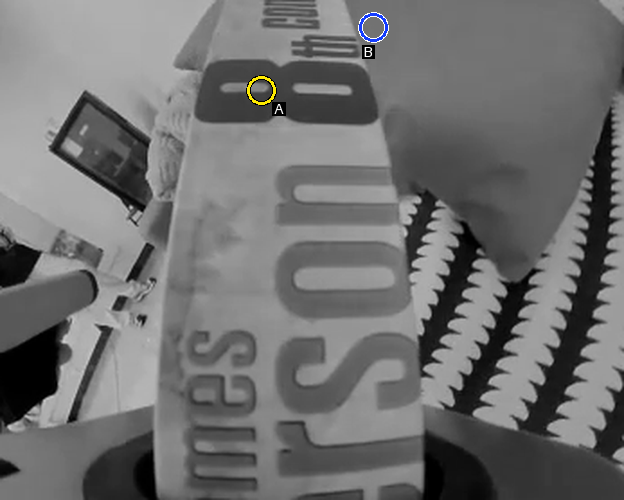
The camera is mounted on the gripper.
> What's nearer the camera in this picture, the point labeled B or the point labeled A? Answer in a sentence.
That's the point labeled A.
